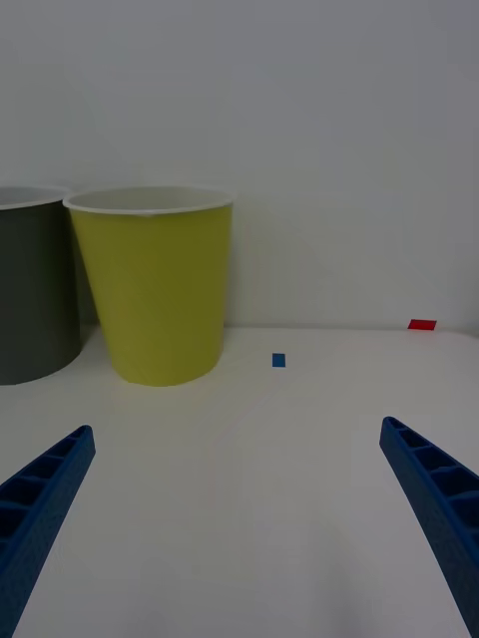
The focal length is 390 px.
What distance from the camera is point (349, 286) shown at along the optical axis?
61.1 cm

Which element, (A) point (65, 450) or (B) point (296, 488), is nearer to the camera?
(A) point (65, 450)

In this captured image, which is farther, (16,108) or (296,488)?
(16,108)

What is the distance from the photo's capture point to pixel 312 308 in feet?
2.096

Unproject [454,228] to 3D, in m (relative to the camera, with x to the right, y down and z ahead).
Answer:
(0.306, -0.130, 0.543)

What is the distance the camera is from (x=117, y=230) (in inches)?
16.27

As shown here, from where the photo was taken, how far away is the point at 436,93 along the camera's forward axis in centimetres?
47.1

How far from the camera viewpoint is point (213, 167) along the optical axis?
555 mm

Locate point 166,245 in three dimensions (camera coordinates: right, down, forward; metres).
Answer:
(-0.073, -0.081, 0.416)

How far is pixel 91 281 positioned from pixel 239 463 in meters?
0.283

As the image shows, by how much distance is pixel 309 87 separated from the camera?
0.488 m

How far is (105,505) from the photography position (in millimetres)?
356

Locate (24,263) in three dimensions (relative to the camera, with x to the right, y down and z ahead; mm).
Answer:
(-255, -71, 471)

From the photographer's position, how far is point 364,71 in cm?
47.0

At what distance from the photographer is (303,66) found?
18.81 inches

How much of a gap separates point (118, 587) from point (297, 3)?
2.013 feet

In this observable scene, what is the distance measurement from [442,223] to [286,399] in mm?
330

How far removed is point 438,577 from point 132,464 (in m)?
0.280

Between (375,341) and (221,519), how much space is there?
0.376m

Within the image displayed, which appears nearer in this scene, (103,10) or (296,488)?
(296,488)

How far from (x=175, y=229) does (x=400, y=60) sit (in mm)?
340

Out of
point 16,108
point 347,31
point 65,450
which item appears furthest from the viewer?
point 16,108

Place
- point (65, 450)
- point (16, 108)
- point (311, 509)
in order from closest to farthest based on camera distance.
point (65, 450) → point (311, 509) → point (16, 108)
